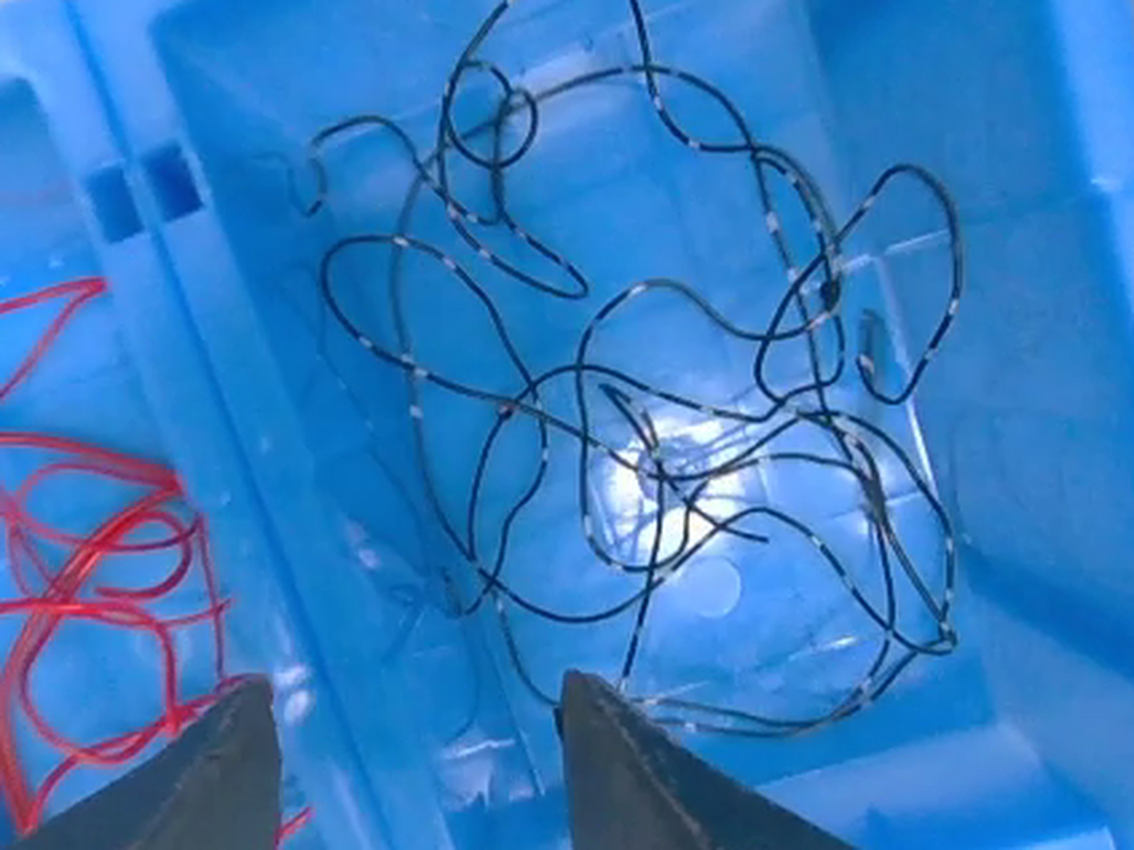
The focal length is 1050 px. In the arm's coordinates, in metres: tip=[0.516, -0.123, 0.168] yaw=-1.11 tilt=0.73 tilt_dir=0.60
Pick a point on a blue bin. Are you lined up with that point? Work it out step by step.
Blue bin: pixel (116, 124)
Where the gripper would land if it went straight down: (487, 554)
Error right in the picture ≈ -0.052 m
Error up in the picture ≈ 0.086 m
Picture right, in the arm's axes = (cos(yaw), sin(yaw)) = (cos(-1.11), sin(-1.11)) = (0.445, -0.896)
Picture up, in the arm's axes = (-sin(yaw), cos(yaw)) = (0.896, 0.445)
Move = error right × picture right + error up × picture up = -0.052 × (0.445, -0.896) + 0.086 × (0.896, 0.445) = (0.054, 0.085) m
Target = tip + move = (0.516, -0.123) + (0.054, 0.085) = (0.570, -0.038) m
Length of the move = √(0.054² + 0.085²) = 0.101 m
Lined up (within 0.02 m)? 0.101 ≥ 0.02, so no
